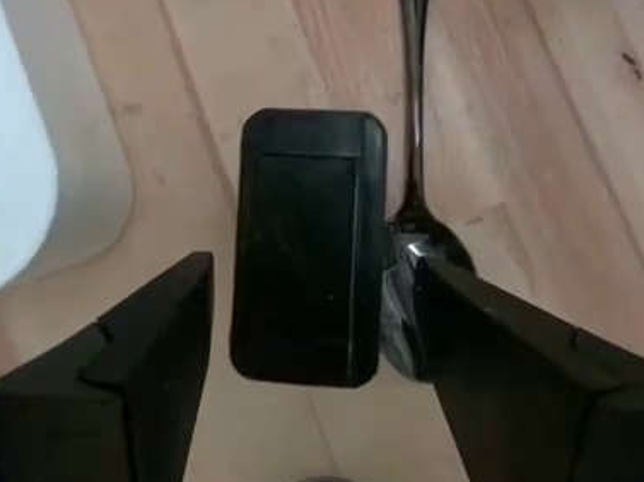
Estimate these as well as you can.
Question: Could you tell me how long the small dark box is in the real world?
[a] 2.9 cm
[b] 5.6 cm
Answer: b

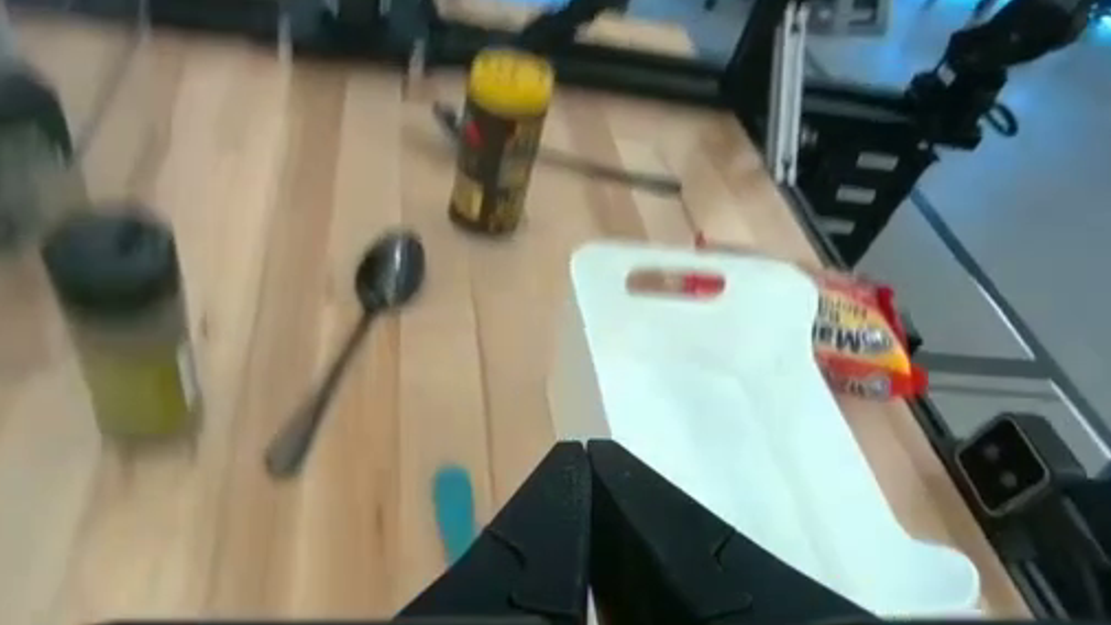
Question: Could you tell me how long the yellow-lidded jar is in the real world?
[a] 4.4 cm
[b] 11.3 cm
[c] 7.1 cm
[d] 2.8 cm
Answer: b

